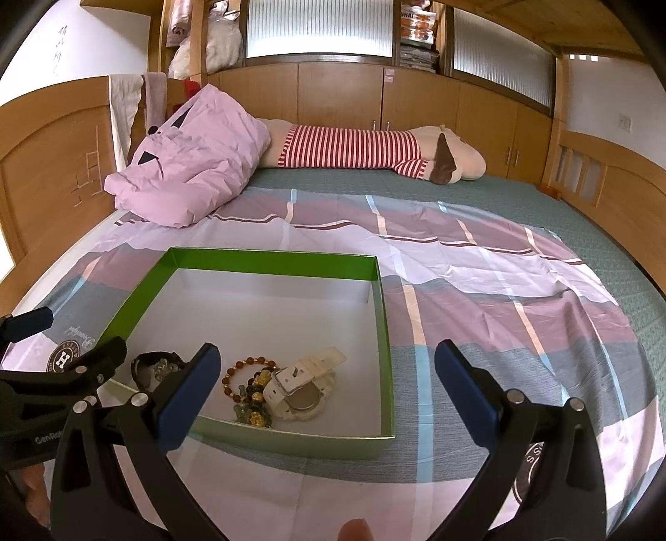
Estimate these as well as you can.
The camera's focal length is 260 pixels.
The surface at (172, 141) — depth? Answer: Roughly 0.493 meters from the viewpoint.
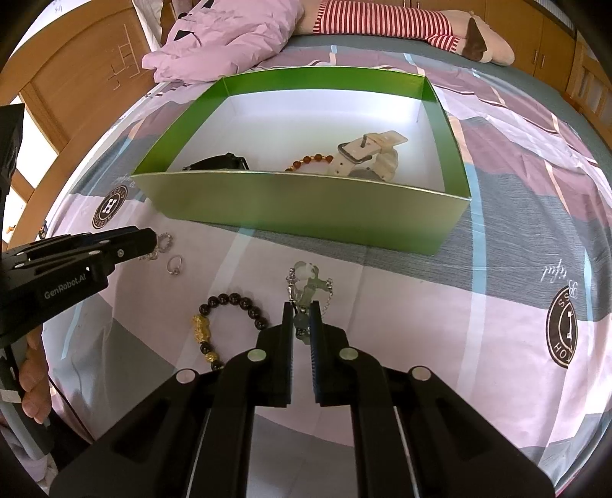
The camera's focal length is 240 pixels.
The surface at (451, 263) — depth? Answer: Roughly 0.168 meters from the viewpoint.
